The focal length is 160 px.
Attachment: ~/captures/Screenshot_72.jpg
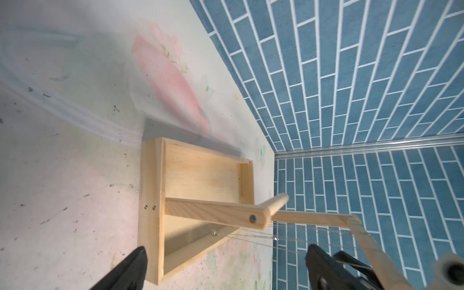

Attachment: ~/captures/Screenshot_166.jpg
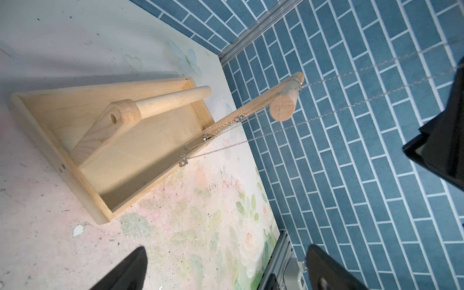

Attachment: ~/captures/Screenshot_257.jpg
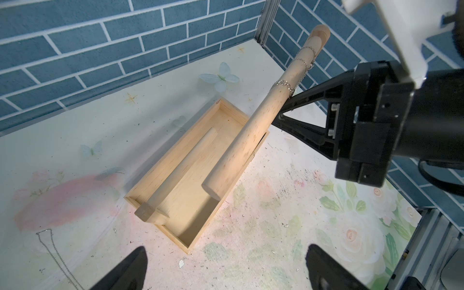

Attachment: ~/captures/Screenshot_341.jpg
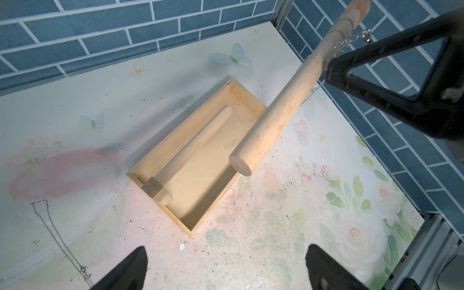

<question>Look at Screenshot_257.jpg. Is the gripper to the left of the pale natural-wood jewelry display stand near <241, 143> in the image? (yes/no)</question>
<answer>yes</answer>
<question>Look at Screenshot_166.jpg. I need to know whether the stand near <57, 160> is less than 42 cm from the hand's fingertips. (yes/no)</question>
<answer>yes</answer>
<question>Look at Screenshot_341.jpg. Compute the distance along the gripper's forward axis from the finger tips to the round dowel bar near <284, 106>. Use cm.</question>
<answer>5</answer>
